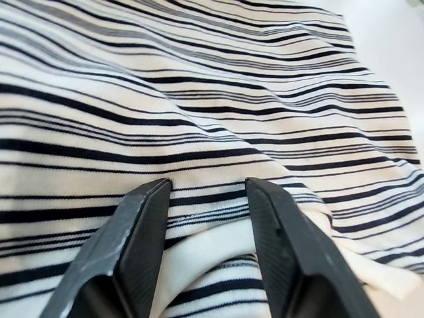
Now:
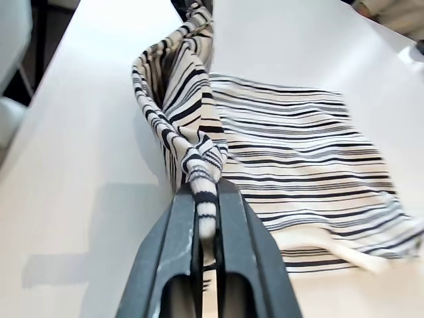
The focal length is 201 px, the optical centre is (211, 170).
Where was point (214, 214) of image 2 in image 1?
moved
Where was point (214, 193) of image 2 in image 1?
moved
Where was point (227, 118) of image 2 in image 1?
[154, 39]
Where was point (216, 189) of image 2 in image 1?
moved
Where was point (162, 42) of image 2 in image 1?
out of view
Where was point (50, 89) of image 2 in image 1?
out of view
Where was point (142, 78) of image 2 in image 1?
out of view
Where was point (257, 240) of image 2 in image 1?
on the gripper
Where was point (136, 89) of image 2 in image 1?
out of view
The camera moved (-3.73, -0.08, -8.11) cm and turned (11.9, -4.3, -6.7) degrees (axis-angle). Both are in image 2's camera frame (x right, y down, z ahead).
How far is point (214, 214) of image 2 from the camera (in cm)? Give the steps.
In image 1: it moved, so can't triangulate
Depth ≈ 7.0 cm
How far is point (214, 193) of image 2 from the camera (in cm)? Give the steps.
In image 1: it moved, so can't triangulate
Depth ≈ 7.5 cm
